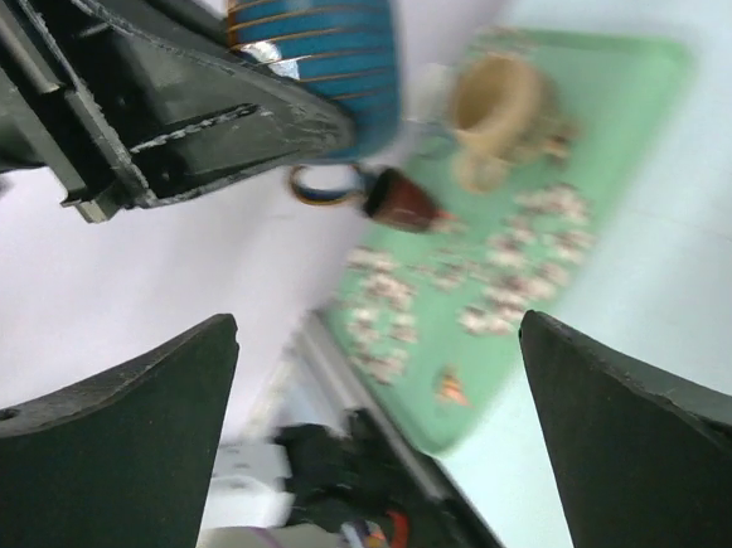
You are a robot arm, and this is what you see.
camera proximity point (660, 282) vs point (493, 72) ... point (660, 282)
point (30, 228) camera range (millimetres) ... 556
Distance (point (30, 228), point (248, 382)) (millimetres) ... 376
3D dist point (493, 72) to point (187, 28) (millimetres) ... 390
farther from camera (point (432, 214) vs point (187, 28)) ... point (432, 214)
deeper object, point (248, 382) vs point (256, 523) ... point (248, 382)
